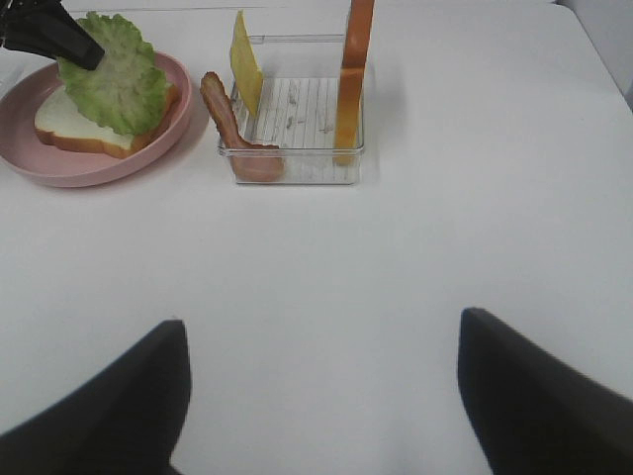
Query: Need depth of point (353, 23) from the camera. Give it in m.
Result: Point (353, 23) sits about 0.40 m away.
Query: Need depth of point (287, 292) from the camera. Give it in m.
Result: Point (287, 292) sits about 0.40 m away.
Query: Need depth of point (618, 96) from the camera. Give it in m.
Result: Point (618, 96) sits about 0.54 m away.
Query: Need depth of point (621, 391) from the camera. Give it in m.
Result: Point (621, 391) sits about 0.34 m away.
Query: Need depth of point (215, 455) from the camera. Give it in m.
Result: Point (215, 455) sits about 0.32 m away.
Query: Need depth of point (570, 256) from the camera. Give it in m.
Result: Point (570, 256) sits about 0.41 m away.
